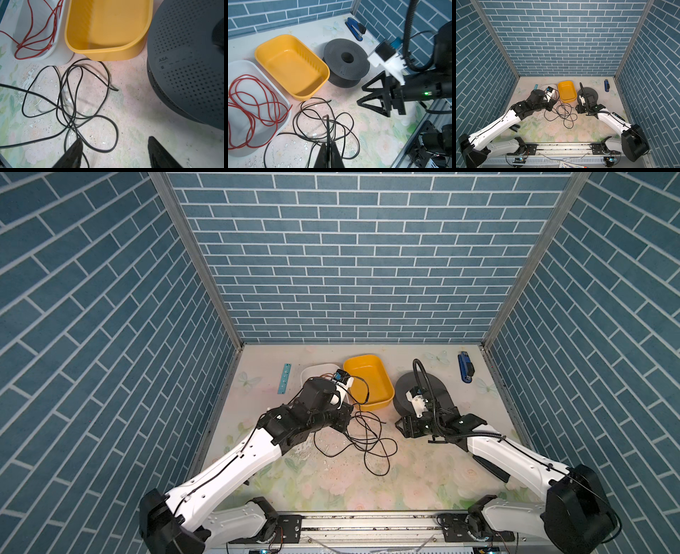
camera-to-grey spool at (336, 52) distance	16 inches
the spot at (382, 53) camera distance	8 inches
the spot at (358, 116)/the spot at (421, 29) farther from lens	the spot at (421, 29)
depth at the spot at (233, 96)	10 inches
the spot at (346, 122) depth	14 inches
the spot at (274, 67) depth	14 inches
the spot at (241, 26) camera depth	15 inches
